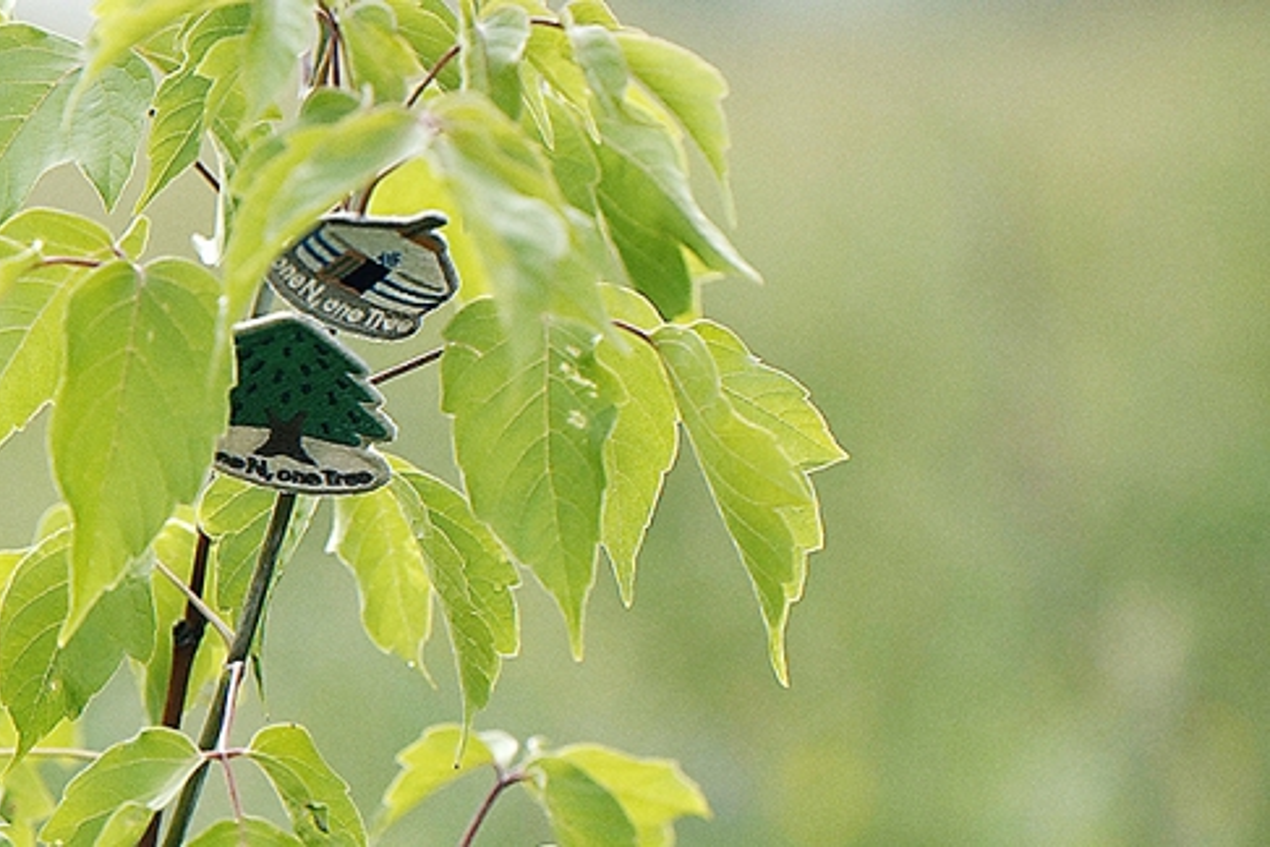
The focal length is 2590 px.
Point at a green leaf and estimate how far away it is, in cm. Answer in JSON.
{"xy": [134, 411], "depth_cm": 49.5}
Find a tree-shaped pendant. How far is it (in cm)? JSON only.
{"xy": [301, 411], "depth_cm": 55.1}
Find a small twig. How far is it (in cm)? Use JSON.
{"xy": [11, 754], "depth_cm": 68.1}
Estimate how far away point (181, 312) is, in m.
0.502
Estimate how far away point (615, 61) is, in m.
0.504
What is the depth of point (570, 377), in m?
0.555
